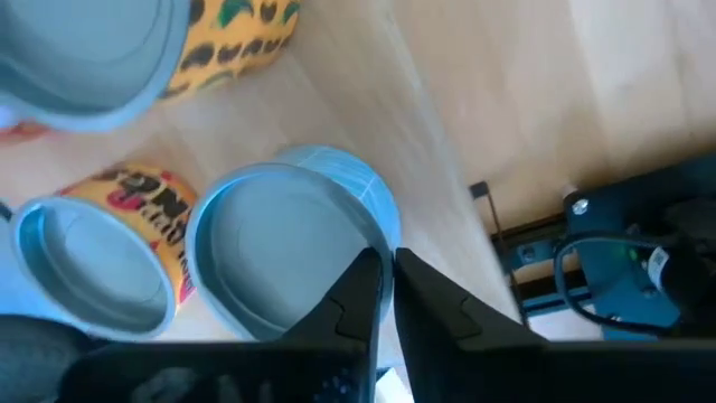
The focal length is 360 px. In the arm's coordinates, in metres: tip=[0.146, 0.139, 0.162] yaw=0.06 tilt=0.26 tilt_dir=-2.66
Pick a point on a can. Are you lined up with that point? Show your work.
Can: pixel (293, 249)
Going straight down, the gripper lands at: (405, 219)
Offset right in the image ≈ -0.033 m
Offset up in the image ≈ -0.001 m
Image right, in the arm's axes = (cos(yaw), sin(yaw)) = (cos(0.06), sin(0.06)) = (0.998, 0.060)
Image up, in the arm's axes = (-sin(yaw), cos(yaw)) = (-0.060, 0.998)
Move = offset right * image right + offset up * image up = -0.033 * (0.998, 0.060) + (-0.001) * (-0.060, 0.998) = (-0.033, -0.003) m
Target = tip + move = (0.146, 0.139) + (-0.033, -0.003) = (0.113, 0.136) m
Length of the move = sqrt((-0.033)^2 + (-0.003)^2) = 0.033 m
Lined up (within 0.02 m)? 0.033 >= 0.02, so no
